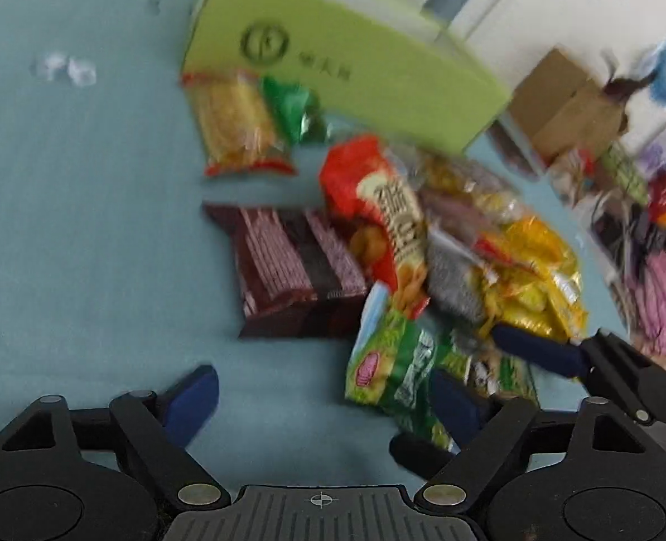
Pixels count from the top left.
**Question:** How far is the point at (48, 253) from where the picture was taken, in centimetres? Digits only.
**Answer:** 15.4

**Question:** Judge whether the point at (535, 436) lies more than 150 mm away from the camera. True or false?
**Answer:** False.

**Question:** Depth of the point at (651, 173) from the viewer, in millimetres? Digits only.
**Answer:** 1255

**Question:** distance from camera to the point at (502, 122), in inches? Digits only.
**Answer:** 24.0

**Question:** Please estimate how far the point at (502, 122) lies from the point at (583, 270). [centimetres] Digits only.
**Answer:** 28.7

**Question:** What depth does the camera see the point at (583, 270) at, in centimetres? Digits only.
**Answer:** 45.8

